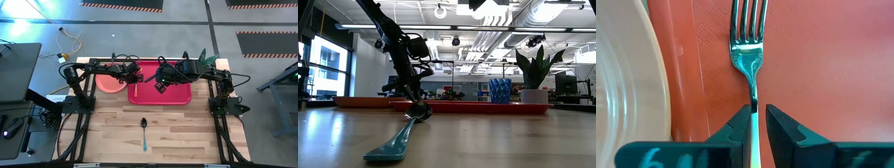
The TCP reaches the fork at (748, 56) after a tool-frame translation of 0.8 cm left, 3.8 cm up and 1.5 cm forward.
